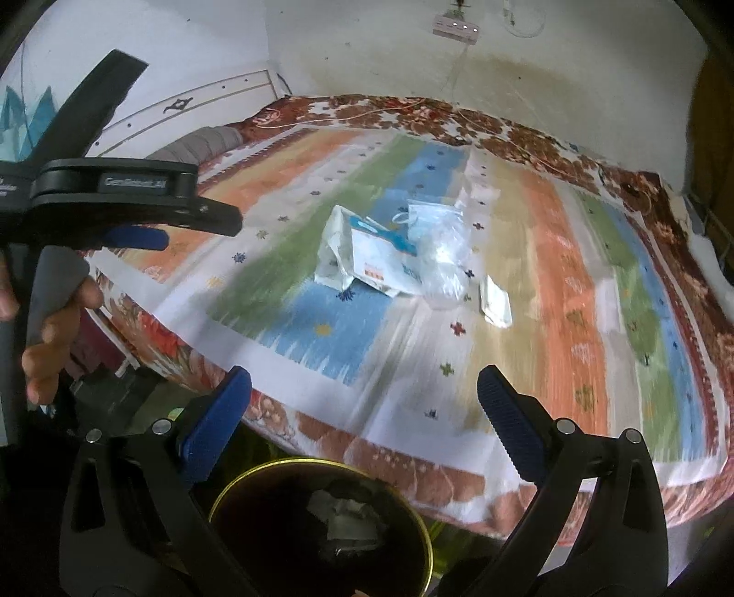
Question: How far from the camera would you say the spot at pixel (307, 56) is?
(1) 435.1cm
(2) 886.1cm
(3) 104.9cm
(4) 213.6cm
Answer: (3) 104.9cm

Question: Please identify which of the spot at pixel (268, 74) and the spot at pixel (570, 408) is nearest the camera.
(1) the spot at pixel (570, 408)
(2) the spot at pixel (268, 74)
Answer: (1) the spot at pixel (570, 408)

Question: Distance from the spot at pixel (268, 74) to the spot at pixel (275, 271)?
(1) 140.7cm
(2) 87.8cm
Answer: (1) 140.7cm

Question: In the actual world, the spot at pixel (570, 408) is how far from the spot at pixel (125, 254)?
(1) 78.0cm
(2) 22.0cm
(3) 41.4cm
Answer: (1) 78.0cm

